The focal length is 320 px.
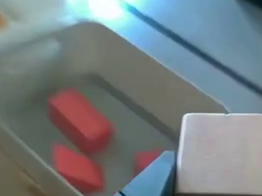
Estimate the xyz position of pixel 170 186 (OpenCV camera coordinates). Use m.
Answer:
(0.011, 0.024, 0.085)

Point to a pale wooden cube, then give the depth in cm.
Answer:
(228, 168), 8.8 cm

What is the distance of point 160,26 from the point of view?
2203 millimetres

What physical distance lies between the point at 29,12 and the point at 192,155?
400 mm

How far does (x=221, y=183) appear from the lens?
85mm

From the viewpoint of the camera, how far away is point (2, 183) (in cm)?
30.6

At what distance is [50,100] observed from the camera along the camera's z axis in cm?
33.0

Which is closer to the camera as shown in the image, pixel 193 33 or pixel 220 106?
pixel 220 106

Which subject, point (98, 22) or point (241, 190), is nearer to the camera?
point (241, 190)

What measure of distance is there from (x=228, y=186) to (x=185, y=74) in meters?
1.811

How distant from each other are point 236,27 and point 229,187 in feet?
8.103

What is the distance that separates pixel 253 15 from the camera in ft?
8.400

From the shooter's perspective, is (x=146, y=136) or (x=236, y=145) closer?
(x=236, y=145)

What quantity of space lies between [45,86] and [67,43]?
0.051 m

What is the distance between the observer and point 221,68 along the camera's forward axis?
1.959 metres

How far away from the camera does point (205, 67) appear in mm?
1943

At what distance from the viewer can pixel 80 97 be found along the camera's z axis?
33.9 centimetres

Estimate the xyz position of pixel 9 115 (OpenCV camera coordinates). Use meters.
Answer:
(-0.123, 0.018, 0.362)
